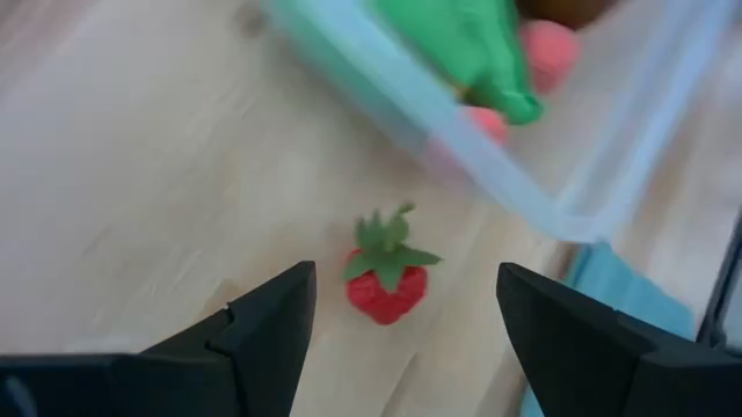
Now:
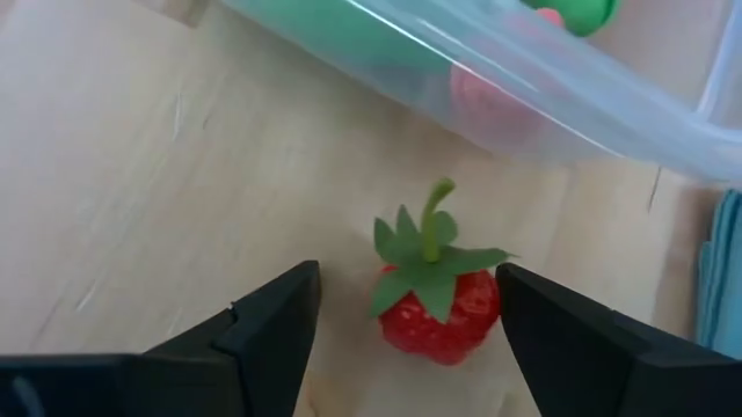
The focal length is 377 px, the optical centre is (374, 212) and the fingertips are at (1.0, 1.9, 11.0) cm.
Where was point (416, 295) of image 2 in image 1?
[375, 273]
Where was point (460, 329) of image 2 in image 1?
[399, 300]
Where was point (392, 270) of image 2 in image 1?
[360, 253]
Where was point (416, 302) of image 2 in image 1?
[374, 277]
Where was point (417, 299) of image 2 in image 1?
[375, 275]
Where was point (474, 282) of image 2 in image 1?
[415, 271]
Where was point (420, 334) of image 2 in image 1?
[372, 299]
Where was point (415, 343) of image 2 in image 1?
[367, 304]
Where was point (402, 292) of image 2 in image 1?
[366, 269]
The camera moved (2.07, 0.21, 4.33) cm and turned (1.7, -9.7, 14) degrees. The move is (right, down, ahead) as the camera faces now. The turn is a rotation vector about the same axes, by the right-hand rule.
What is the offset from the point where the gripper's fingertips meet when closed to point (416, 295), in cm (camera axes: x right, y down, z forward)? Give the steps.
In image 1: (375, 273)
Lens distortion: small
With the camera's turn undone = (375, 273) rotated by (-1.7, 9.7, -14) degrees = (456, 276)
Shift in x = 456 - 416 = 40 px
Pixels from centre = 456 - 374 = 82 px
Depth = (focal length * move right - pixels from centre * move ahead) / shift = (377 * 2.07 - 82 * 4.33) / 40 = (780.39 - 355.06) / 40 = 425.33 / 40 = 10.6 cm
Right of the camera = (x - centre x) * depth / focal length = (416 - 374) * 10.6 / 377 = 1.2 cm
Down from the camera = (y - centre y) * depth / focal length = (295 - 212) * 10.6 / 377 = 2.3 cm
Offset = (right, down, depth) - fingertips = (1.2, 2.3, 10.6) - (1.0, 1.9, 11.0) = (0.2, 0.4, -0.4) cm
Would the fingertips close on that exact spot? yes
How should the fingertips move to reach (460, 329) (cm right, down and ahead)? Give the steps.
In image 1: (399, 300)
Lens distortion: small
With the camera's turn undone = (399, 300) rotated by (-1.7, 9.7, -14) degrees = (487, 298)
Shift in y = 298 - 329 = -31 px
Pixels from centre = 298 - 212 = 86 px
Depth = (focal length * move down - pixels from centre * move ahead) / shift = (377 * 0.21 - 86 * 4.33) / (-31) = (79.17 - 372.38) / (-31) = -293.21 / (-31) = 9.5 cm
Right of the camera = (x - centre x) * depth / focal length = (460 - 374) * 9.5 / 377 = 2.2 cm
Down from the camera = (y - centre y) * depth / focal length = (329 - 212) * 9.5 / 377 = 2.9 cm
Offset = (right, down, depth) - fingertips = (2.2, 2.9, 9.5) - (1.0, 1.9, 11.0) = (1.2, 1.0, -1.5) cm
Would the fingertips close on that exact spot? yes
